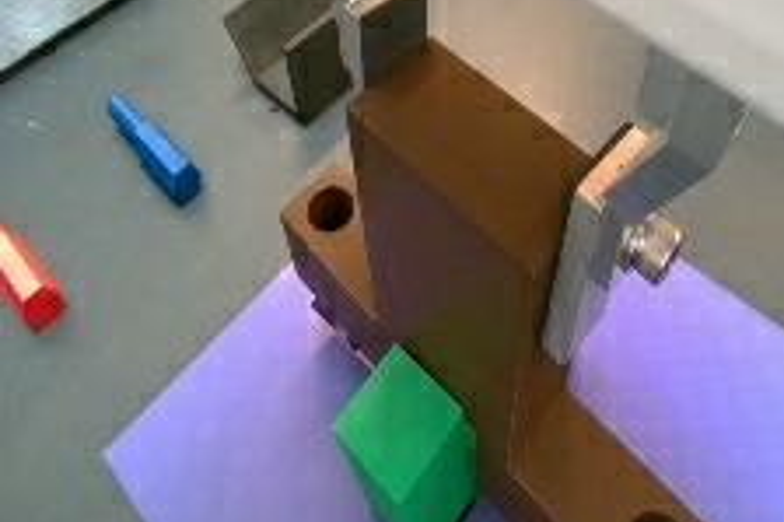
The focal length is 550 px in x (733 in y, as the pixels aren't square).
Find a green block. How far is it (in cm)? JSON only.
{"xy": [407, 443], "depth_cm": 16.8}
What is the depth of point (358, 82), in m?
0.153
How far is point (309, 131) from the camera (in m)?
0.402
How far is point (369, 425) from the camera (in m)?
0.170
